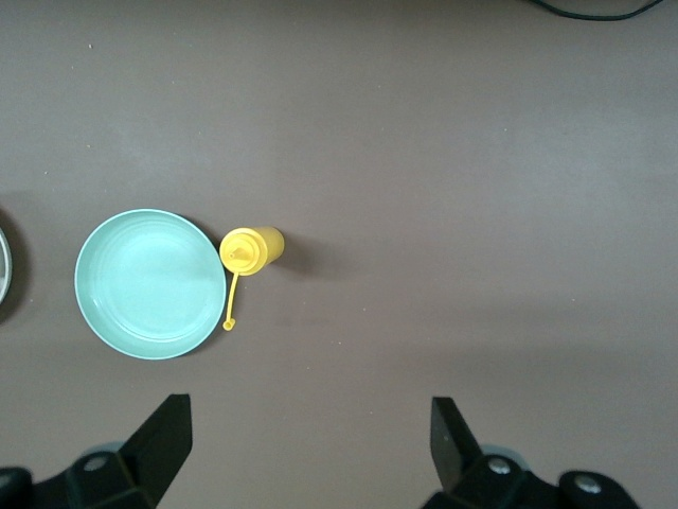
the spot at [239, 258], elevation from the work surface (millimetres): 153
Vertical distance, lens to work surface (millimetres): 543
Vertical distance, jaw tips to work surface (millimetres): 387
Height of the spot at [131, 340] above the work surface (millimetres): 17
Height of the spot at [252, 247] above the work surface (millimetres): 151
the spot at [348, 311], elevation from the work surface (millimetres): 0
